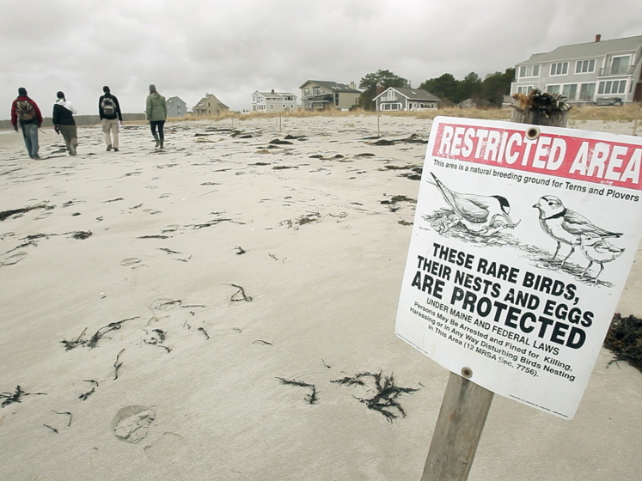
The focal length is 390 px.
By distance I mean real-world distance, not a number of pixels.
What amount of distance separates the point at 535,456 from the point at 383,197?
4121 millimetres

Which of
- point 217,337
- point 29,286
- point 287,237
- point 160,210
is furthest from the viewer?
point 160,210

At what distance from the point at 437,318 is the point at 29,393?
87.5 inches

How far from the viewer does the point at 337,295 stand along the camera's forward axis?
9.72 feet

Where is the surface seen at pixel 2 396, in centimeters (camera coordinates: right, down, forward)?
(-173, 85, 208)

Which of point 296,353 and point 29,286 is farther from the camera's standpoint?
point 29,286

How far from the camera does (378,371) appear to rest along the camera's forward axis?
219 centimetres

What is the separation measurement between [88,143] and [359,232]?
15.9m

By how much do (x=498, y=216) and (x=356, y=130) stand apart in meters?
15.0

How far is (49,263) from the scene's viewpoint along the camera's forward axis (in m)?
3.61

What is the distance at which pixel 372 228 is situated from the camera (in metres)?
4.28

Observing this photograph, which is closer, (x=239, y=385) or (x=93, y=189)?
(x=239, y=385)

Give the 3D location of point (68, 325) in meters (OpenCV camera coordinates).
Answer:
(-1.76, 0.59, 2.67)

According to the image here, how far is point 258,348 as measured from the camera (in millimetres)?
2402

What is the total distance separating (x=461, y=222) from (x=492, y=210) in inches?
3.5

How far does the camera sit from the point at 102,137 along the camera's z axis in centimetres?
1924

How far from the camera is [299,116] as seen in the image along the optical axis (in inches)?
1016

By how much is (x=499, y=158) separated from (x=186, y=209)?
4632 mm

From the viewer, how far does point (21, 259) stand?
3708 mm

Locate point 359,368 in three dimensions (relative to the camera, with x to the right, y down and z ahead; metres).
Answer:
(0.22, 0.73, 2.21)

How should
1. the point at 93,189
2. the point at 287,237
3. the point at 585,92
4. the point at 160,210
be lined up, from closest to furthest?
the point at 287,237 < the point at 160,210 < the point at 93,189 < the point at 585,92

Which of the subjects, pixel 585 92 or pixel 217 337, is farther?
pixel 585 92

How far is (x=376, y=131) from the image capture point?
14.4m
